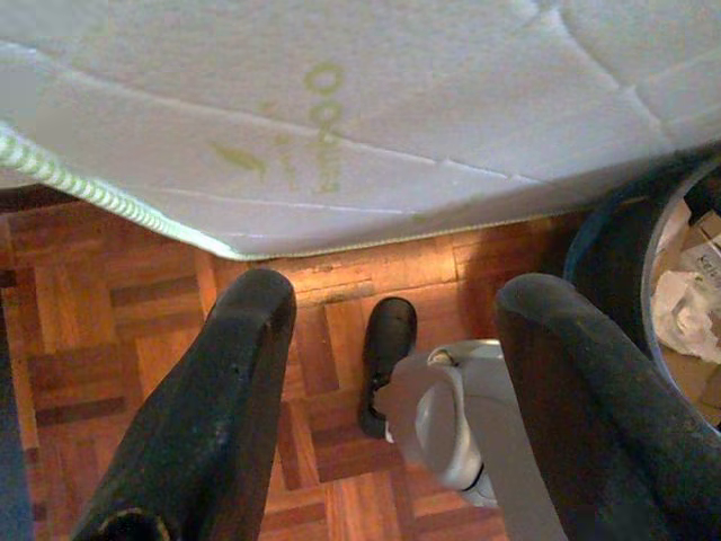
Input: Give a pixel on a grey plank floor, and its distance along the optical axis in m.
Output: I can't tell, because I don't see any grey plank floor.
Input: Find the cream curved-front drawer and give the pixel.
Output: No cream curved-front drawer in view, so I can't say.
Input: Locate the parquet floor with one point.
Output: (103,326)
